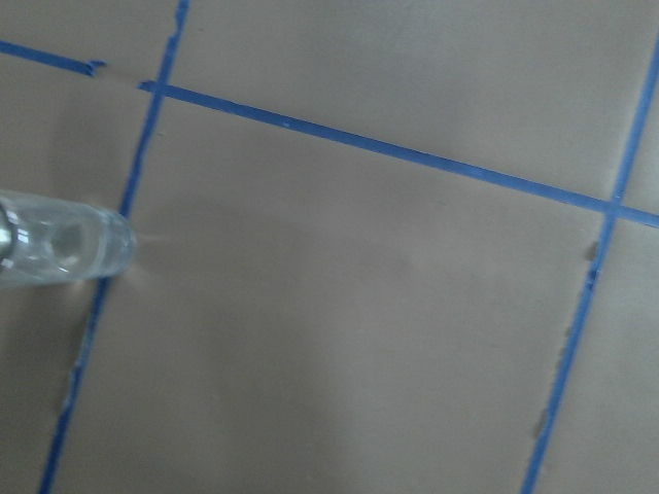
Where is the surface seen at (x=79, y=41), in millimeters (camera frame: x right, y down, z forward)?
(-216, -175, 408)

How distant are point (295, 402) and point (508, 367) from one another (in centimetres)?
18.6

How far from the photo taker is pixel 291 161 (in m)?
0.408

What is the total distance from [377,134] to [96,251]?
244 millimetres

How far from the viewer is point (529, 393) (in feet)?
1.348

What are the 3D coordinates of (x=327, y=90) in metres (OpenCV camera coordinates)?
(-0.002, -0.133, 0.407)

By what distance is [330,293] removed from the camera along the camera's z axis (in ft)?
1.345

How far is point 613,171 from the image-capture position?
407 millimetres

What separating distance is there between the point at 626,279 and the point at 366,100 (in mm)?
271

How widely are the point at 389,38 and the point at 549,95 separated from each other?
144mm

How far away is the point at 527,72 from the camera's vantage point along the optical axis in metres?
0.405

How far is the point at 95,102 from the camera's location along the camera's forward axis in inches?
16.08

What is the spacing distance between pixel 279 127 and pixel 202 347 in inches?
7.92

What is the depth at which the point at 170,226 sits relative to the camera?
410 mm

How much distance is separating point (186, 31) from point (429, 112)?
21.9 cm

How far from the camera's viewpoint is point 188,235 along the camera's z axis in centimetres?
41.0

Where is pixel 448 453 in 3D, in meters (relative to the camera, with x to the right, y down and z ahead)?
(0.102, 0.180, 0.412)

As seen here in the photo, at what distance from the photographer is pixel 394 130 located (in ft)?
1.335
